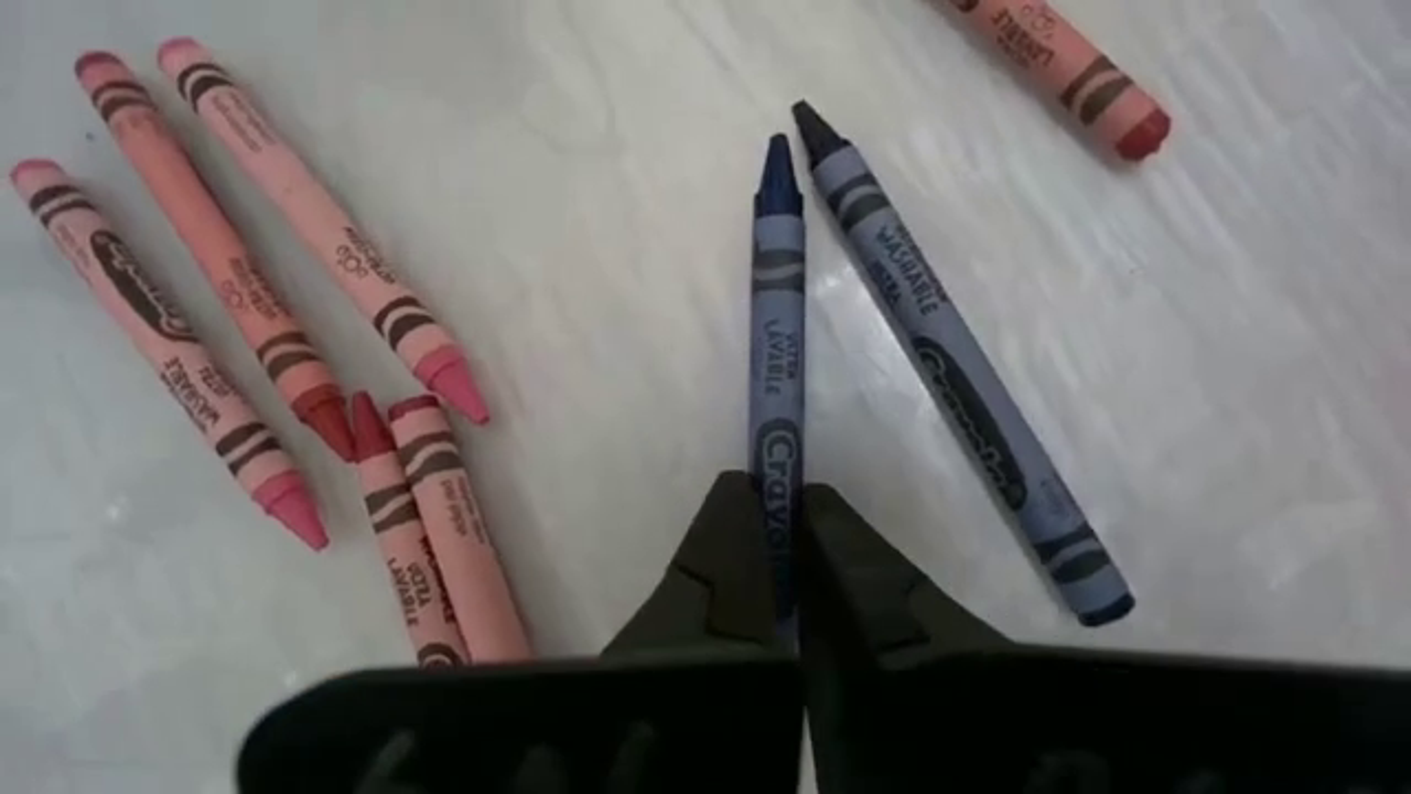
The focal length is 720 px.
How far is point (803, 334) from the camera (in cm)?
10.3
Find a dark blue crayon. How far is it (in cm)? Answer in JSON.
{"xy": [772, 312], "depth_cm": 9.9}
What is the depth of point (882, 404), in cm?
10.2
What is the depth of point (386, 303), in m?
0.10
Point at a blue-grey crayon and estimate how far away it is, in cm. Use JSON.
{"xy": [953, 376], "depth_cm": 9.9}
